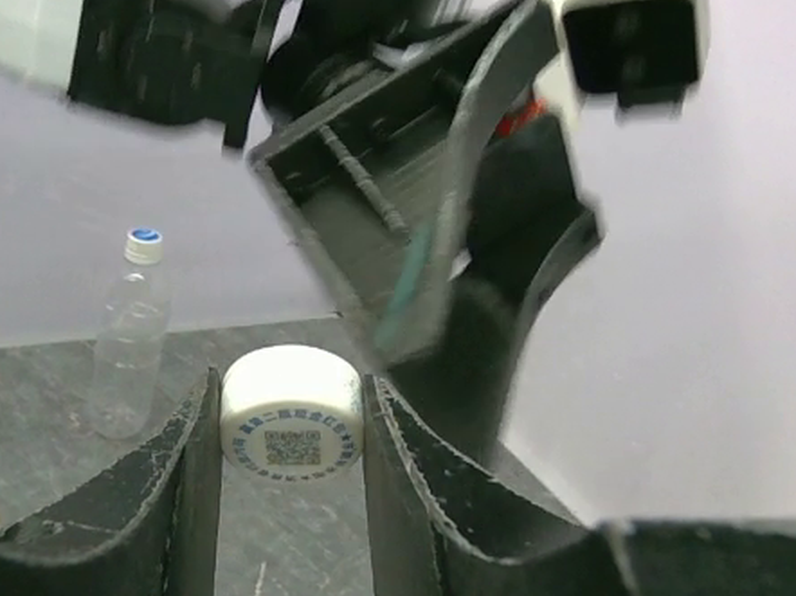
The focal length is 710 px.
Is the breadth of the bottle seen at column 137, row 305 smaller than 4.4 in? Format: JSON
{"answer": true}
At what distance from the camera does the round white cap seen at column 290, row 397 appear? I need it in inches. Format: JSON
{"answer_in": 5.1}
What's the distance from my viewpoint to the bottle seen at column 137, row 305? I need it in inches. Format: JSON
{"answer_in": 25.1}
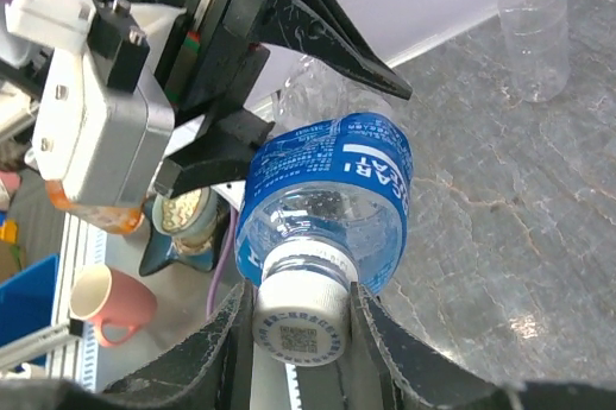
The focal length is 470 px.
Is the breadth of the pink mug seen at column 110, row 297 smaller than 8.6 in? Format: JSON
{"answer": true}
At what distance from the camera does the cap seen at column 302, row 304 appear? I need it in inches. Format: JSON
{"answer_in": 5.0}
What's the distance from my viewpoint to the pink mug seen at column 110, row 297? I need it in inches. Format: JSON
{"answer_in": 24.9}
